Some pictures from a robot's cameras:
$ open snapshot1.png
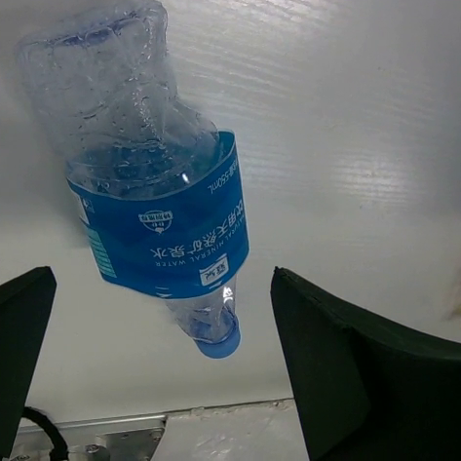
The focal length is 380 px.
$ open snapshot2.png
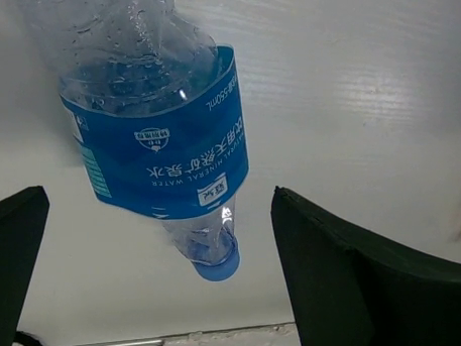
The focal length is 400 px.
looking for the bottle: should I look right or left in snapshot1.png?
Left
